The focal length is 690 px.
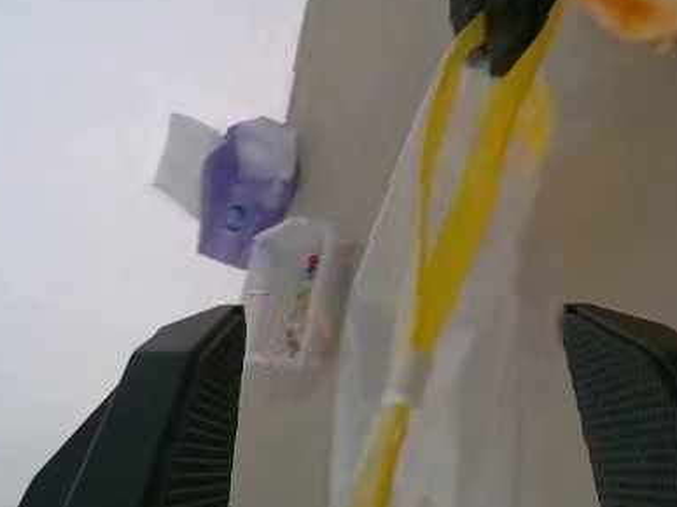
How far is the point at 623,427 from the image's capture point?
8.5cm

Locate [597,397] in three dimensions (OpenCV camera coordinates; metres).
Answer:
(0.035, 0.020, 0.094)

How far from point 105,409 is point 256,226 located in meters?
0.631

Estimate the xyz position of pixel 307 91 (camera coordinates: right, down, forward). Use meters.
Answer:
(-0.033, -0.172, 0.742)

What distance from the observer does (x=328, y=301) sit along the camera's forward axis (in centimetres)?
48.7

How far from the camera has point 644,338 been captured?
0.082 metres

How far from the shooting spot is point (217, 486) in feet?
0.264

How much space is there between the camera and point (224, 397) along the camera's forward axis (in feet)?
0.279

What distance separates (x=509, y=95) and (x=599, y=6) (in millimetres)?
112

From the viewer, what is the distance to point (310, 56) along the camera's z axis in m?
0.772

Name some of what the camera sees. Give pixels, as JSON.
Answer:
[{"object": "clear plastic bag", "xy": [436, 357]}]

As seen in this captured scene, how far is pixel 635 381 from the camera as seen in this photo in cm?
8.1

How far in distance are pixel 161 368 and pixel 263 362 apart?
47.1 cm

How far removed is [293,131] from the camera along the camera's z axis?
728mm

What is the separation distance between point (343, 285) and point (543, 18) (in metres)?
0.327
